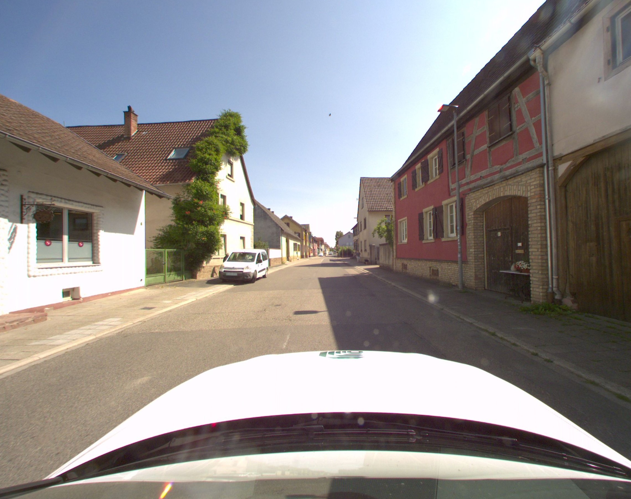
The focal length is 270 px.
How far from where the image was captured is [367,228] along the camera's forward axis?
30555mm

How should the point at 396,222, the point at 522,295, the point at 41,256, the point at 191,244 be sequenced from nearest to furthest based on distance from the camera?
1. the point at 522,295
2. the point at 41,256
3. the point at 191,244
4. the point at 396,222

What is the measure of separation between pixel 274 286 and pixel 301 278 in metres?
3.79

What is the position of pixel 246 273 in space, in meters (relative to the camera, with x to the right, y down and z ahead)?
(-3.33, 1.18, 13.67)

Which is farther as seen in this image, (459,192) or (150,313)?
(459,192)

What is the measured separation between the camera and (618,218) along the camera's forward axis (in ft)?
15.2

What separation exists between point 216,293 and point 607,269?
11.6 m

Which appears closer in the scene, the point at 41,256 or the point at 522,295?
the point at 522,295

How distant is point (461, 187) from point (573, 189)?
4401mm

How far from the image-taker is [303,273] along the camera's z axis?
65.5ft

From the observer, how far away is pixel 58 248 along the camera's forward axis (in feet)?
27.5

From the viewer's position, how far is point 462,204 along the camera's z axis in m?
9.55

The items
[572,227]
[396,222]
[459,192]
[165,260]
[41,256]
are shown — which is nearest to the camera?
[572,227]

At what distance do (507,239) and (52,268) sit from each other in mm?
12936

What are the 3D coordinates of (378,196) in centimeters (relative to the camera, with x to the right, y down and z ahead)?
(751, -614, 3106)

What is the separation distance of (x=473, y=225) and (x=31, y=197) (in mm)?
12663

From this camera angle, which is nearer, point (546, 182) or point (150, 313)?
point (546, 182)

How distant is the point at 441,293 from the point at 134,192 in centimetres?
1243

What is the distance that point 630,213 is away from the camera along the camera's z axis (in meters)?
4.45

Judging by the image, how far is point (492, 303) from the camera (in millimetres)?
6656

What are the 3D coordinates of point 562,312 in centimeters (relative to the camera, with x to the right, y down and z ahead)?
(531, 134, 534)

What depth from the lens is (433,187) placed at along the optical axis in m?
12.0

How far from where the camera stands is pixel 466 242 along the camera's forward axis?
934cm
